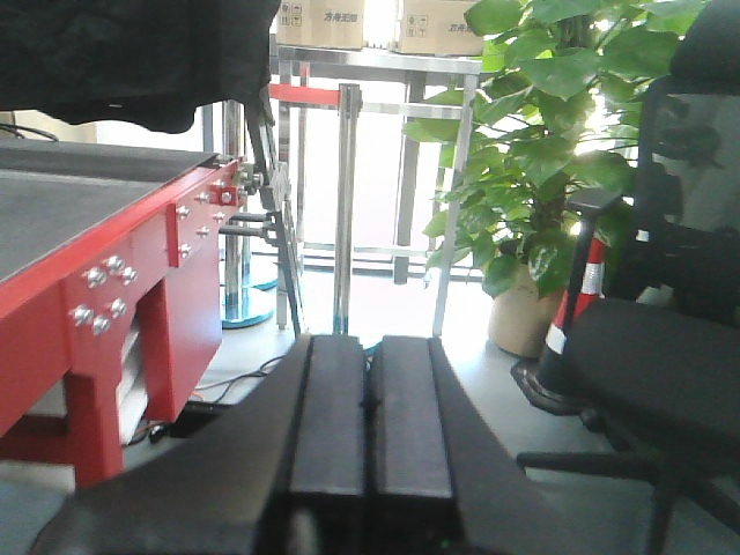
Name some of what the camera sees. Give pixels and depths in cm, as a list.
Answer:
- red worktop (140, 248): 61.5 cm

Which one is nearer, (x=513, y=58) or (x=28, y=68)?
(x=28, y=68)

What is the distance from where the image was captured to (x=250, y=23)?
2.470 ft

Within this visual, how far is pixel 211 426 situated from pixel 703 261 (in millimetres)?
1426

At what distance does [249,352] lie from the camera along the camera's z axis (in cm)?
186.0

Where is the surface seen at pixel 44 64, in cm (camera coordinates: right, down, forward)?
(-42.5, -25.1, 77.3)

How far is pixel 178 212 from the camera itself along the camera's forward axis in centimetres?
72.3

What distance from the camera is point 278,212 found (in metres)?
1.294

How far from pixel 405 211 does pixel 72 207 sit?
184.5 centimetres

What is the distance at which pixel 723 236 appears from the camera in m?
1.254

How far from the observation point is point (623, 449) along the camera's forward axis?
1.415m

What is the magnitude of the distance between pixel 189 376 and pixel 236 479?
0.842m

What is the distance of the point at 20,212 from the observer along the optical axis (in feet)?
1.961

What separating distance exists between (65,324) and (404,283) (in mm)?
2090

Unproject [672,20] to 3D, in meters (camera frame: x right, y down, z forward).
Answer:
(0.786, -0.578, 1.445)

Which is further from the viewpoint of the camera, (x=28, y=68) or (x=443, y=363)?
(x=28, y=68)

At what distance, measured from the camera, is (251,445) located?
77 mm

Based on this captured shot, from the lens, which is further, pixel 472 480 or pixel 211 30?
pixel 211 30
